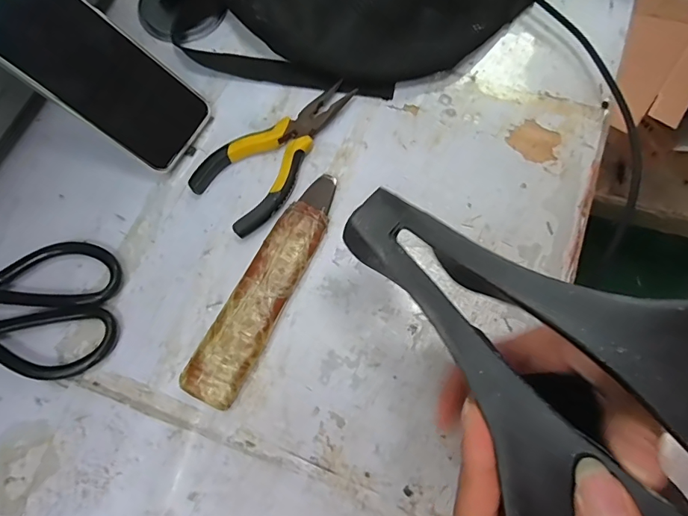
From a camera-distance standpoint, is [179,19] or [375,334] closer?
[375,334]

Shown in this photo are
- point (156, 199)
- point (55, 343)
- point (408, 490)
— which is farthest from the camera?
point (156, 199)

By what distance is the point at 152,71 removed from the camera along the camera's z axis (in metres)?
0.355

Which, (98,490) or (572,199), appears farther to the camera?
(572,199)

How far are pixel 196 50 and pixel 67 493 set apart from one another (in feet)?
1.207

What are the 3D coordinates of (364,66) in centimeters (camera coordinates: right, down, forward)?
(1.8, -17.0, 39.1)

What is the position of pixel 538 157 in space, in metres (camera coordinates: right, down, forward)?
(0.165, -0.085, 0.375)

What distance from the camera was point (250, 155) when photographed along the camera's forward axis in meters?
0.373

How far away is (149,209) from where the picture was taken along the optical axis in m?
0.361

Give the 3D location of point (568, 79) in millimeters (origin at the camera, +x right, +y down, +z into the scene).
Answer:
(201, -159, 395)

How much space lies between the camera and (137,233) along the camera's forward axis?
35.4cm

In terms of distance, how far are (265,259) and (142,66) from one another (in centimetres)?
18.6

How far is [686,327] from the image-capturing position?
0.190 metres

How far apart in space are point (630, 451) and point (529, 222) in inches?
7.95

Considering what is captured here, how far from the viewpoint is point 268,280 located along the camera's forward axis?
325mm

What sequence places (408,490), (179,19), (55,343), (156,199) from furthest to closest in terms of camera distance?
1. (179,19)
2. (156,199)
3. (55,343)
4. (408,490)

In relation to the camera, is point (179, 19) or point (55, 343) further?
point (179, 19)

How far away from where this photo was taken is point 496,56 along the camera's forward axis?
39.9 centimetres

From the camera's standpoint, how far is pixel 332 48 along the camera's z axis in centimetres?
38.5

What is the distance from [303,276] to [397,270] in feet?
0.424

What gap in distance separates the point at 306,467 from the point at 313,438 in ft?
0.061

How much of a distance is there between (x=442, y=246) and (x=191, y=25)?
13.54 inches

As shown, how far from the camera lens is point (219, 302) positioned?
1.108 ft
